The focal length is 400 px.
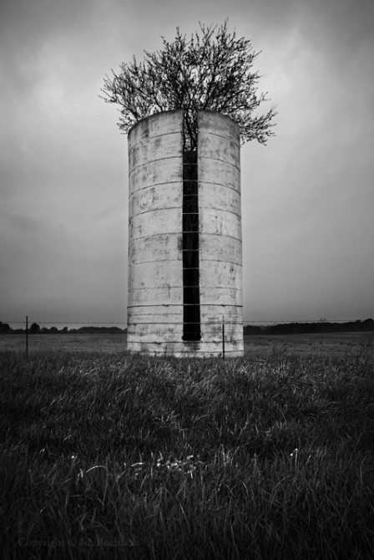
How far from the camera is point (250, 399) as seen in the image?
5152 mm

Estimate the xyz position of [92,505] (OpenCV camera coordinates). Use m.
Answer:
(-0.55, 1.31, 2.32)

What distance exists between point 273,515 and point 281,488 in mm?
284

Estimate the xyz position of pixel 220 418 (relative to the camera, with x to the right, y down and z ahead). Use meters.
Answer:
(0.39, 1.58, 4.54)

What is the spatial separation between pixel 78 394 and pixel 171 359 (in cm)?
466

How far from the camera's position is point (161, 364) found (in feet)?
23.2

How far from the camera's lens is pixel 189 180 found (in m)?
12.6

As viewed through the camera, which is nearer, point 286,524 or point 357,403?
point 286,524

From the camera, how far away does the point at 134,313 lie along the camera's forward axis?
12.7 meters

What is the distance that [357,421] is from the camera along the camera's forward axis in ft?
15.4

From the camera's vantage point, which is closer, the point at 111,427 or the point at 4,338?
the point at 111,427

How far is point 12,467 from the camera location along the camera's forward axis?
2.62 m

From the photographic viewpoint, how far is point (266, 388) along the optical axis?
19.0ft

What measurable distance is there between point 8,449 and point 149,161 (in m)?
10.9

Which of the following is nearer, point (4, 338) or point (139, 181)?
point (139, 181)

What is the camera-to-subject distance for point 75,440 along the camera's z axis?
3.64m

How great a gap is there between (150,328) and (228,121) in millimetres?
7295

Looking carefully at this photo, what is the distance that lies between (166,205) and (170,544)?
36.4 ft

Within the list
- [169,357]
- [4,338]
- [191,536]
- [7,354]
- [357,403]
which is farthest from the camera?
[4,338]

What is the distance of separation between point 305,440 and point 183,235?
922 centimetres

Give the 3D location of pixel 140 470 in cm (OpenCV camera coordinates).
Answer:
(-31, 127, 266)

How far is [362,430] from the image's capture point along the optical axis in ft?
14.1

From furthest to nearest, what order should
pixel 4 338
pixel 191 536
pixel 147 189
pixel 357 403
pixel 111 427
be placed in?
pixel 4 338, pixel 147 189, pixel 357 403, pixel 111 427, pixel 191 536
